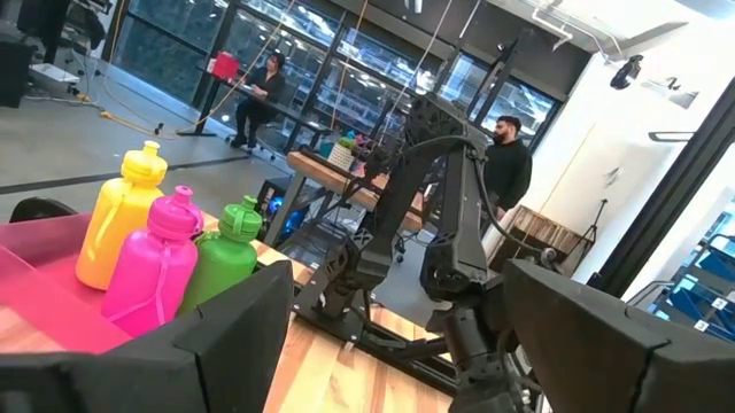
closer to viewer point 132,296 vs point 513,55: Point 132,296
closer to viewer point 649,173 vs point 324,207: Point 324,207
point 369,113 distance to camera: 4.5 meters
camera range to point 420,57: 4.4 meters
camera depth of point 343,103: 4.5 meters
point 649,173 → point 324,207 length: 3.4 meters
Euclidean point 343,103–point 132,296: 4.3 meters
